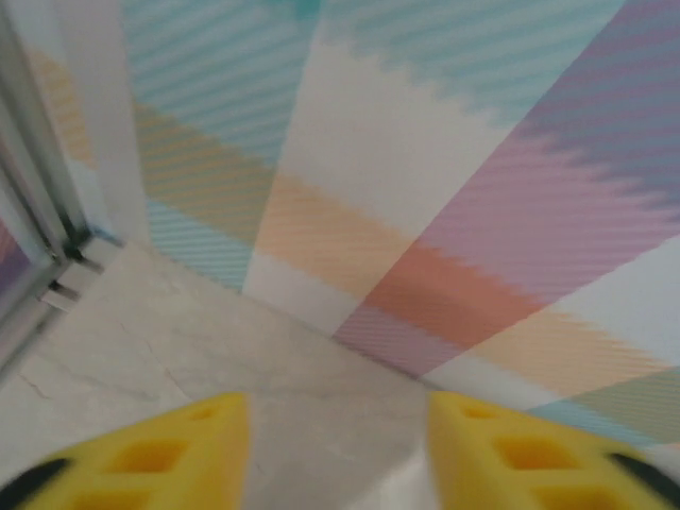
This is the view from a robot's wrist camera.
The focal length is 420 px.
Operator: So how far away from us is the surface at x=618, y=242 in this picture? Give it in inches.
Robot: I'd estimate 7.5 inches.
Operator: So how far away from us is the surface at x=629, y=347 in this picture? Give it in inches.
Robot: I'd estimate 9.7 inches.
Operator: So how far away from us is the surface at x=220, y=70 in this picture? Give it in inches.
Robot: I'd estimate 7.6 inches.
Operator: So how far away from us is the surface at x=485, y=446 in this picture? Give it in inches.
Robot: I'd estimate 2.6 inches.
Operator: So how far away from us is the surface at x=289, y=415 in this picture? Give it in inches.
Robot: I'd estimate 13.0 inches.
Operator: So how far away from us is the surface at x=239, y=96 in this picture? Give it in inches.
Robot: I'd estimate 7.9 inches.
